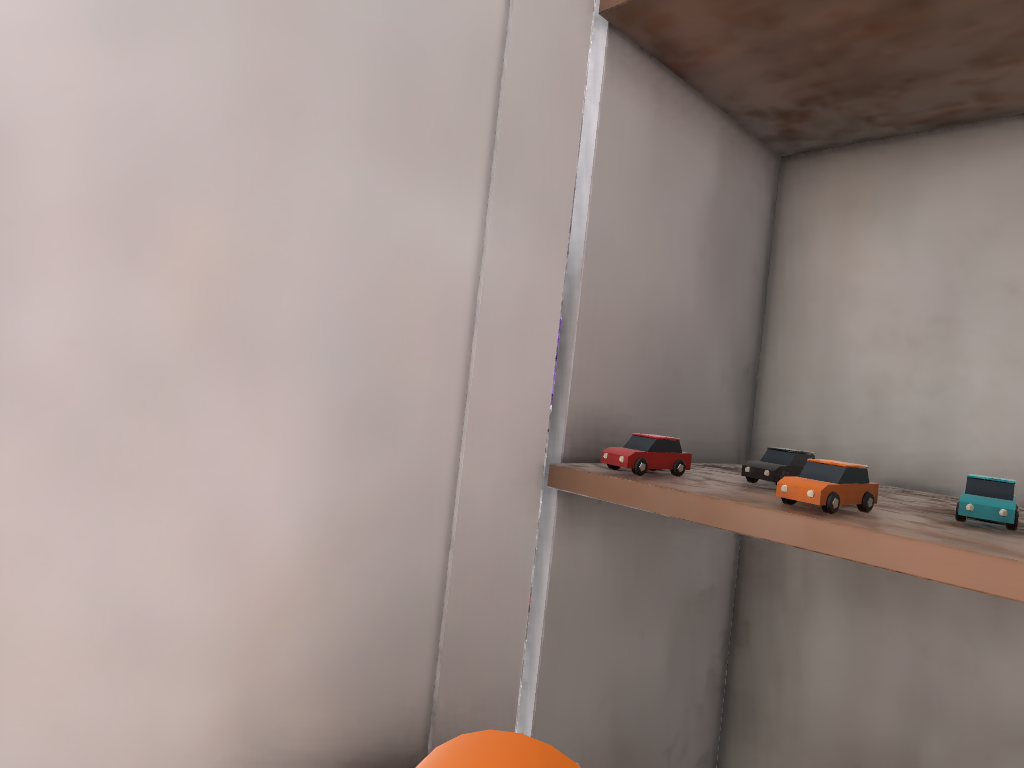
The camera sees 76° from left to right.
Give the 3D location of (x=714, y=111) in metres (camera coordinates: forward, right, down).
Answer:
(0.593, 0.182, -0.244)

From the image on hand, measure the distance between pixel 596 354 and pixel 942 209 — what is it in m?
0.35

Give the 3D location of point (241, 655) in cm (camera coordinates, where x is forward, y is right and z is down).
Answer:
(36.7, -15.0, 15.1)

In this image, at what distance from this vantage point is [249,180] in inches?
14.06

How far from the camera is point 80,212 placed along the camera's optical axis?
317 mm

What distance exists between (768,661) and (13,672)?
2.010ft

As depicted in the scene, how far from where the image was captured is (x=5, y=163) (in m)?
0.30

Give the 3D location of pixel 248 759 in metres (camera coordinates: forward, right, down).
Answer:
(0.372, -0.148, 0.211)

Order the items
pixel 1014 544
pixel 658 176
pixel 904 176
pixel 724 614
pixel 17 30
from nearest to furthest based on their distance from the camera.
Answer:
pixel 17 30, pixel 1014 544, pixel 658 176, pixel 904 176, pixel 724 614

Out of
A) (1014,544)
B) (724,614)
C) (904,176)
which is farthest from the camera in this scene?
(724,614)

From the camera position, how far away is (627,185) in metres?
0.51

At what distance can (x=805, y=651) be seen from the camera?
0.63 metres

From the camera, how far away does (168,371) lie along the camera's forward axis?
1.118 ft

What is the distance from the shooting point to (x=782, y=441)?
663 millimetres

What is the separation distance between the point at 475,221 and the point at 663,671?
0.43 m

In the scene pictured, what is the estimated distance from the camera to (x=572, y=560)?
1.624 ft

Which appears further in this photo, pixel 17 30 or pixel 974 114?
pixel 974 114

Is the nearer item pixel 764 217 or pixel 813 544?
pixel 813 544

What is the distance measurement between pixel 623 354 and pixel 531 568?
0.588 ft

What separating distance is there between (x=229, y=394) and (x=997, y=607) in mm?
594

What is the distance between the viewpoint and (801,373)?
655 millimetres

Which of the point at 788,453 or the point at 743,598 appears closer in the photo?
the point at 788,453

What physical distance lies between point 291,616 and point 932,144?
646 millimetres
